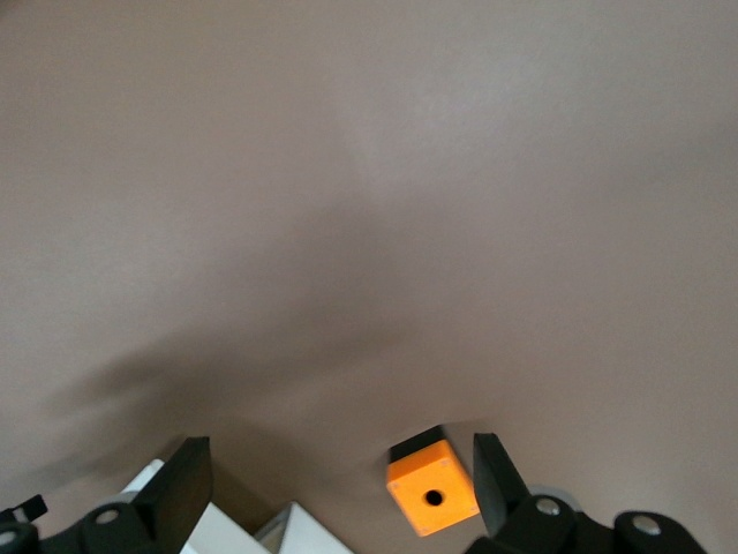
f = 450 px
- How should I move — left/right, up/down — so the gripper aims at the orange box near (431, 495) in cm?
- 8.0cm to the right, 21.5cm down
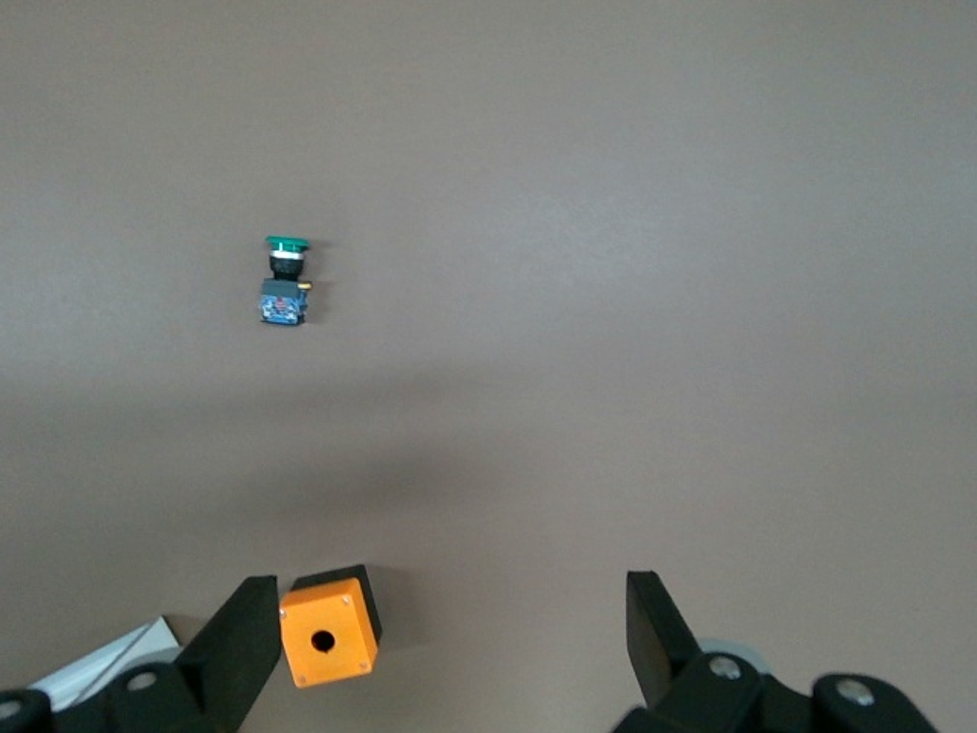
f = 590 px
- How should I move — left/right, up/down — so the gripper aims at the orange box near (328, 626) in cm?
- 13.4cm to the left, 21.6cm down
